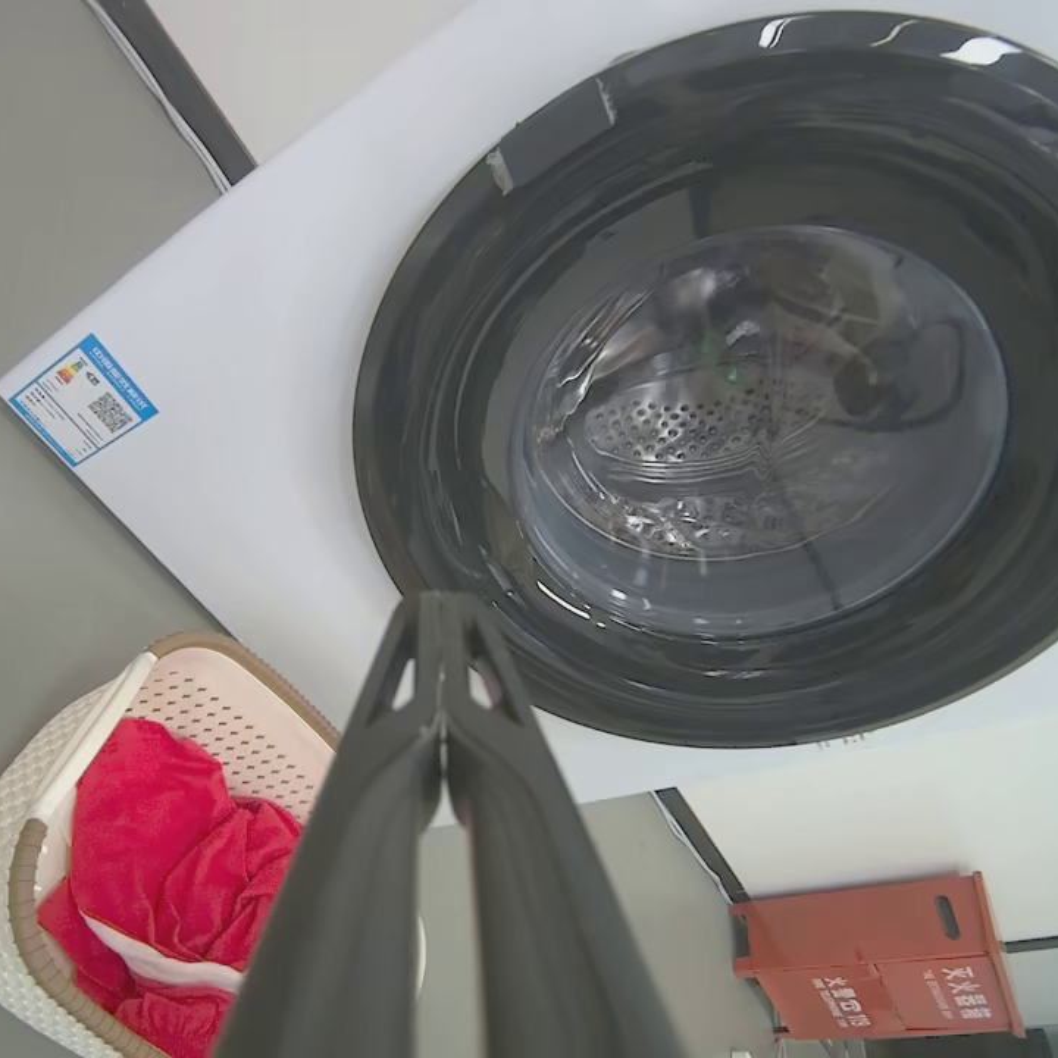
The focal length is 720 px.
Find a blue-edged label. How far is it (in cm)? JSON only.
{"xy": [84, 401], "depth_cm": 55.6}
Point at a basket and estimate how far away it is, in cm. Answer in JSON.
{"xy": [196, 685], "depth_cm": 53.2}
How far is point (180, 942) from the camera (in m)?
0.481
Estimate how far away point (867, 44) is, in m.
0.321
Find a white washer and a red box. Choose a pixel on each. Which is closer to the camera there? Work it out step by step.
White washer: pixel (222, 340), depth ≈ 49.6 cm
Red box: pixel (875, 960), depth ≈ 119.2 cm
Compare the depths: 49.6 < 119.2
Closer: white washer
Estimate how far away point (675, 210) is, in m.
0.382
